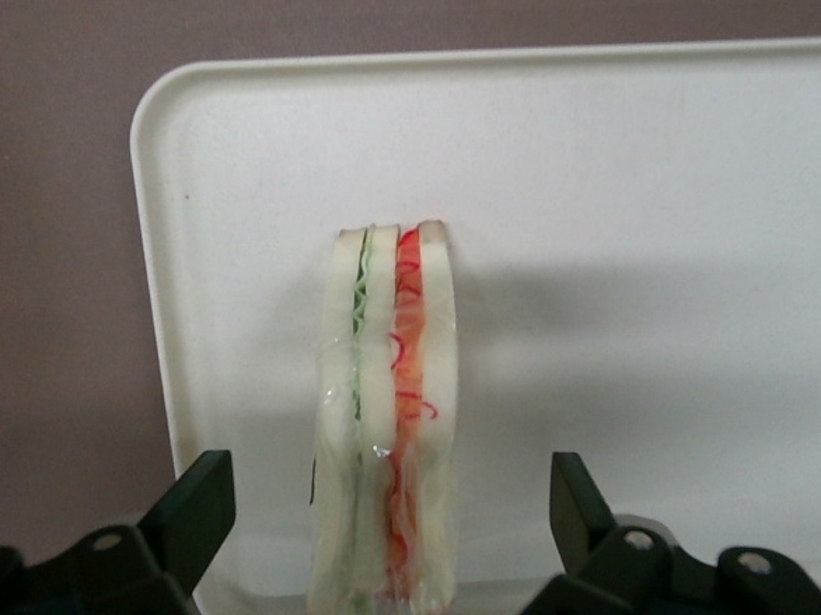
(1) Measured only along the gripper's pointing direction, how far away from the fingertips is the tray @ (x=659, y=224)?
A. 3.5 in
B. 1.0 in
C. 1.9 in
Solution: A
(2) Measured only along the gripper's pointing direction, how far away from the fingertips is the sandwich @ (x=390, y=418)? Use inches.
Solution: 0.3 in.
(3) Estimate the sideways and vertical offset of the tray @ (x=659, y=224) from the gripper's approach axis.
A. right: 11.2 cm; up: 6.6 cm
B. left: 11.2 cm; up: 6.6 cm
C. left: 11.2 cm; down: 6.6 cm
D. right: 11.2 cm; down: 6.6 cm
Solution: A
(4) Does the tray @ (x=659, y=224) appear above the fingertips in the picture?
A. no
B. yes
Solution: B
